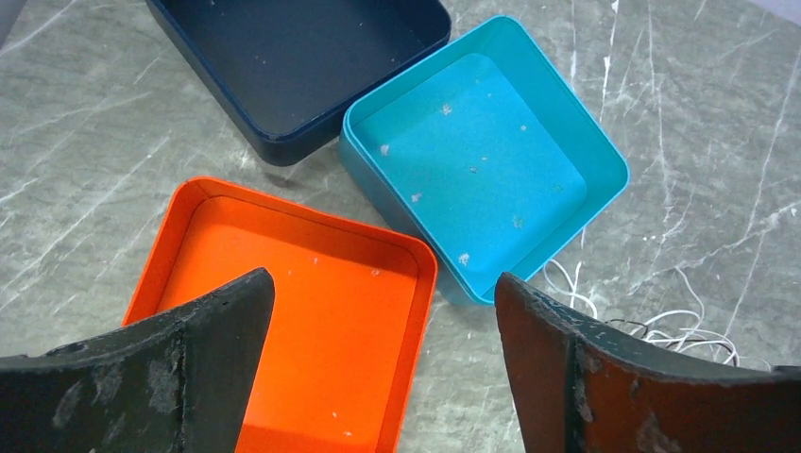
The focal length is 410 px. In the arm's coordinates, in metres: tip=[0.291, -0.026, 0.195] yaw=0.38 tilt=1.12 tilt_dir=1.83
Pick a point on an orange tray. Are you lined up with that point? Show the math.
Orange tray: at (351, 269)
Spot straight below the gripper: (334, 299)
Gap right in the picture ≈ 0.013 m
Gap up in the picture ≈ 0.024 m
Picture right, in the arm's axes = (cos(yaw), sin(yaw)) = (cos(0.38), sin(0.38)) = (0.929, 0.371)
Picture up, in the arm's axes = (-sin(yaw), cos(yaw)) = (-0.371, 0.929)
Move = gap right × picture right + gap up × picture up = 0.013 × (0.929, 0.371) + 0.024 × (-0.371, 0.929) = (0.003, 0.027) m
New position = tip + move = (0.291, -0.026) + (0.003, 0.027) = (0.294, 0.001) m
Length of the move = √(0.003² + 0.027²) = 0.027 m
Lined up (within 0.02 m)? 0.027 ≥ 0.02, so no
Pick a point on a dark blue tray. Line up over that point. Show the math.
Dark blue tray: at (287, 58)
Spot straight below the gripper: (334, 299)
Gap right in the picture ≈ -0.051 m
Gap up in the picture ≈ 0.202 m
Picture right, in the arm's axes = (cos(yaw), sin(yaw)) = (cos(0.38), sin(0.38)) = (0.929, 0.371)
Picture up, in the arm's axes = (-sin(yaw), cos(yaw)) = (-0.371, 0.929)
Move = gap right × picture right + gap up × picture up = -0.051 × (0.929, 0.371) + 0.202 × (-0.371, 0.929) = (-0.122, 0.169) m
New position = tip + move = (0.291, -0.026) + (-0.122, 0.169) = (0.169, 0.143) m
Length of the move = √((-0.122)² + 0.169²) = 0.208 m
Lined up before moving (within 0.02 m)? 0.208 ≥ 0.02, so no
